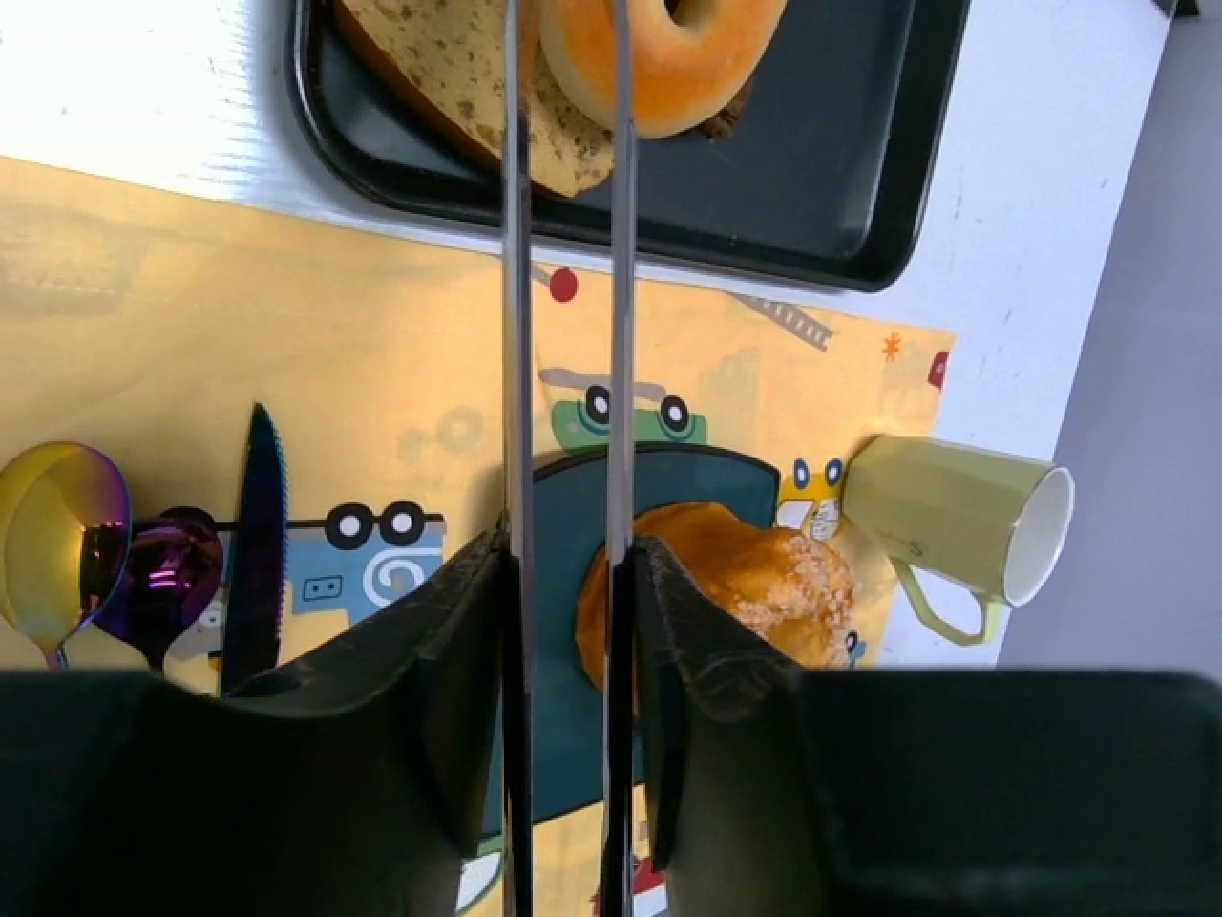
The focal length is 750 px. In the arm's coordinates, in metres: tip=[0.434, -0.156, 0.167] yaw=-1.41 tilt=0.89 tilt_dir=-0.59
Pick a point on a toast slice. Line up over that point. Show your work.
Toast slice: at (434, 48)
Going straight down, the gripper lands at: (307, 423)
Gap right in the image ≈ 0.040 m
Gap up in the image ≈ 0.118 m
Image right, in the arm's axes = (cos(yaw), sin(yaw)) = (cos(-1.41), sin(-1.41)) = (0.160, -0.987)
Image up, in the arm's axes = (-sin(yaw), cos(yaw)) = (0.987, 0.160)
Move = gap right · image right + gap up · image up = 0.040 · (0.160, -0.987) + 0.118 · (0.987, 0.160) = (0.123, -0.021) m
Goal = tip + move = (0.434, -0.156) + (0.123, -0.021) = (0.557, -0.177) m
Distance to move = √(0.123² + (-0.021)²) = 0.125 m
Lined up before the move (within 0.02 m)? 0.125 ≥ 0.02, so no
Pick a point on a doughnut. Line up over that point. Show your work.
Doughnut: at (694, 56)
Going straight down, the gripper lands at: (307, 423)
Gap right in the image ≈ 0.106 m
Gap up in the image ≈ 0.117 m
Image right, in the arm's axes = (cos(yaw), sin(yaw)) = (cos(-1.41), sin(-1.41)) = (0.160, -0.987)
Image up, in the arm's axes = (-sin(yaw), cos(yaw)) = (0.987, 0.160)
Move = gap right · image right + gap up · image up = 0.106 · (0.160, -0.987) + 0.117 · (0.987, 0.160) = (0.132, -0.086) m
Goal = tip + move = (0.434, -0.156) + (0.132, -0.086) = (0.566, -0.242) m
Distance to move = √(0.132² + (-0.086)²) = 0.158 m
Lined up before the move (within 0.02 m)? 0.158 ≥ 0.02, so no
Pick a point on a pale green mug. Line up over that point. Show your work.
Pale green mug: at (978, 516)
Going straight down, the gripper lands at: (307, 423)
Gap right in the image ≈ 0.316 m
Gap up in the image ≈ -0.080 m
Image right, in the arm's axes = (cos(yaw), sin(yaw)) = (cos(-1.41), sin(-1.41)) = (0.160, -0.987)
Image up, in the arm's axes = (-sin(yaw), cos(yaw)) = (0.987, 0.160)
Move = gap right · image right + gap up · image up = 0.316 · (0.160, -0.987) + (-0.080) · (0.987, 0.160) = (-0.028, -0.325) m
Goal = tip + move = (0.434, -0.156) + (-0.028, -0.325) = (0.406, -0.481) m
Distance to move = √((-0.028)² + (-0.325)²) = 0.326 m
Lined up before the move (within 0.02 m)? 0.326 ≥ 0.02, so no
